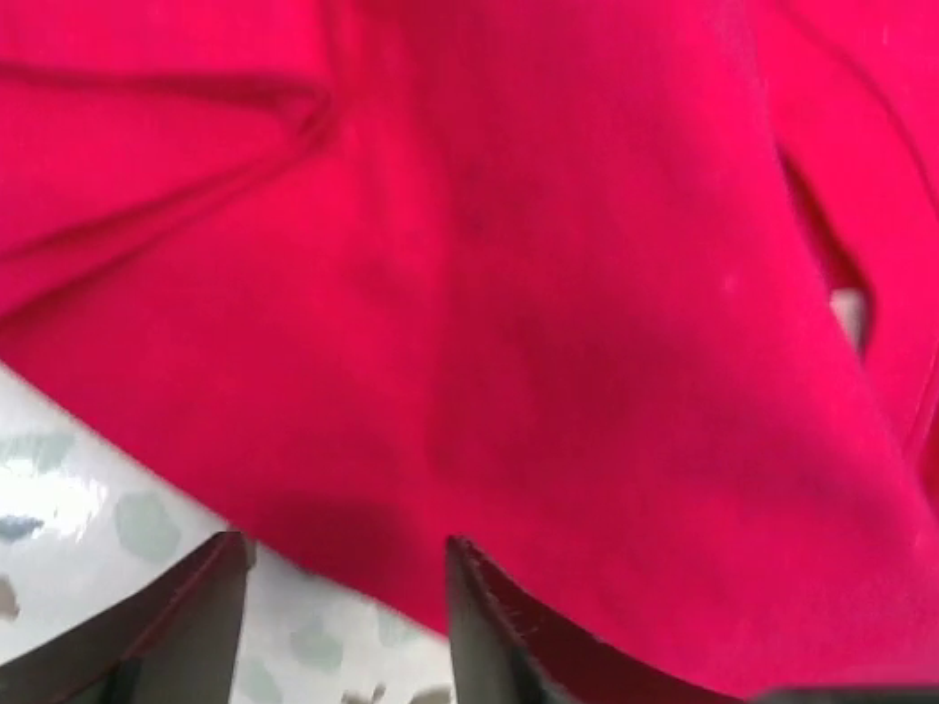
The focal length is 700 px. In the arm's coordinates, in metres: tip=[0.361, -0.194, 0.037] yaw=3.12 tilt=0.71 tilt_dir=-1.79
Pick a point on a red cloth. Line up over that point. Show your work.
Red cloth: pixel (403, 273)
Spot straight below the gripper: (331, 524)
Error right in the image ≈ 0.016 m
Error up in the image ≈ 0.059 m
Image right, in the arm's axes = (cos(yaw), sin(yaw)) = (cos(3.12), sin(3.12)) = (-1.000, 0.022)
Image up, in the arm's axes = (-sin(yaw), cos(yaw)) = (-0.022, -1.000)
Move = error right × image right + error up × image up = 0.016 × (-1.000, 0.022) + 0.059 × (-0.022, -1.000) = (-0.017, -0.059) m
New position = tip + move = (0.361, -0.194) + (-0.017, -0.059) = (0.344, -0.253) m
Length of the move = √((-0.017)² + (-0.059)²) = 0.061 m
Lined up to begin with (within 0.02 m)? 0.061 ≥ 0.02, so no
